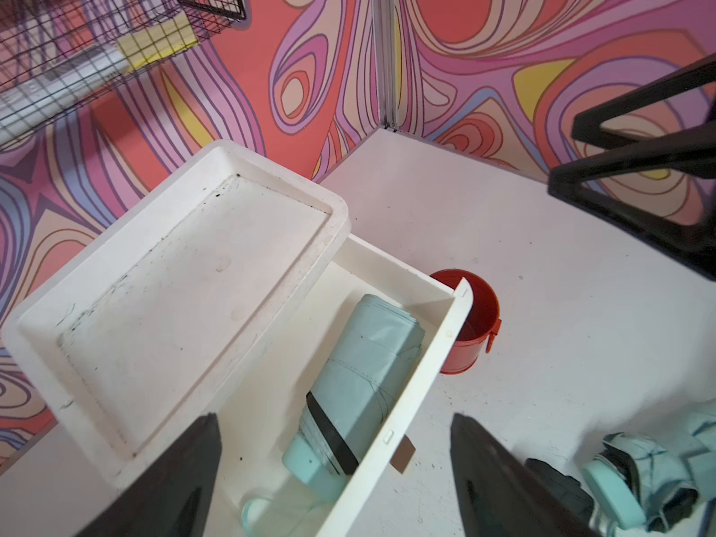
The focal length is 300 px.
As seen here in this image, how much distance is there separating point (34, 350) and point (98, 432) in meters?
0.096

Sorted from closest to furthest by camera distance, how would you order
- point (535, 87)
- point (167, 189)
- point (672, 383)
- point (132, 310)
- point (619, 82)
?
point (132, 310)
point (167, 189)
point (672, 383)
point (619, 82)
point (535, 87)

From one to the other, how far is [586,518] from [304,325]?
330 mm

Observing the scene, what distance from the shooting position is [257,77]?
1.694 ft

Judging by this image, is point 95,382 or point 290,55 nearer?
point 95,382

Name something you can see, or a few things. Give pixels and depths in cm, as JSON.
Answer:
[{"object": "open drawer", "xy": [412, 394], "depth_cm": 22.1}, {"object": "mint umbrella", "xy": [358, 371], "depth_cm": 25.9}]

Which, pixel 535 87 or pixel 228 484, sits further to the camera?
pixel 535 87

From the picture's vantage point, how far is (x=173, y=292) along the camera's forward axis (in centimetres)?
27.4

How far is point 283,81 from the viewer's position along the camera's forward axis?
0.559 m

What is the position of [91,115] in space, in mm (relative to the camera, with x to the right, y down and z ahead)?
(-358, -192, 369)

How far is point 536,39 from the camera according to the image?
1.714 ft

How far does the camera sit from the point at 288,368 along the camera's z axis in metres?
0.301

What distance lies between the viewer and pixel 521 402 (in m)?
0.412

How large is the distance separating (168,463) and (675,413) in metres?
0.536

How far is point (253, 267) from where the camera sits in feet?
0.913

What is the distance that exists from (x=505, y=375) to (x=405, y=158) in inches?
18.68

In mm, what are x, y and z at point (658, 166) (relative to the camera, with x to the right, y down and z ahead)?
(141, -45, 154)

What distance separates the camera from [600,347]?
438 millimetres
